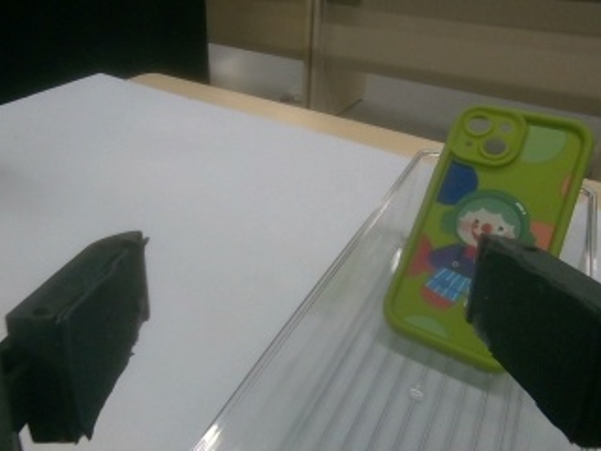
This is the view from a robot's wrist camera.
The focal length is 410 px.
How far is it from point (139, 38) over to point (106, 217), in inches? 53.3
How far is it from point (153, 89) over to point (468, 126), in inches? 17.9
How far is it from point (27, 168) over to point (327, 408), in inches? 14.6
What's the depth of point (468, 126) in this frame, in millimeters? 276
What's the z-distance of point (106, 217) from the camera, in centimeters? 33.0
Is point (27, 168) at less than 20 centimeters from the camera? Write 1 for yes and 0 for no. 0
